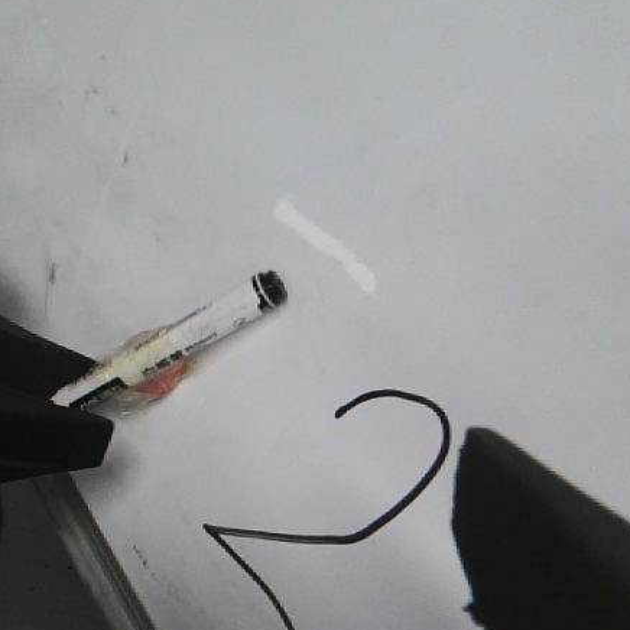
The fingertips would come level with the marker at (148, 356) after a forward move of eighteen centimetres.
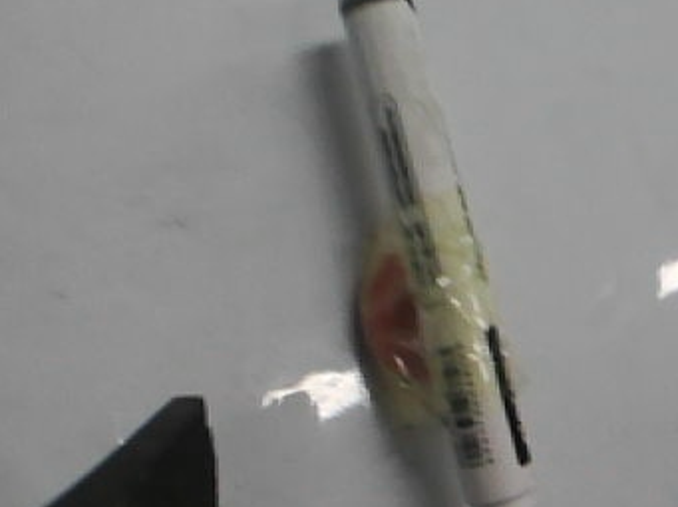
The fingertips would come level with the marker at (468, 368) after a forward move of seven centimetres.
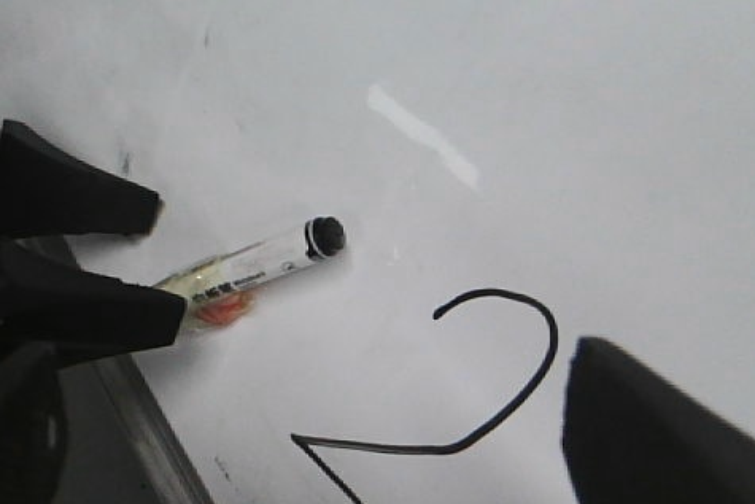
The fingertips would come level with the marker at (220, 280) after a forward move of seventeen centimetres.
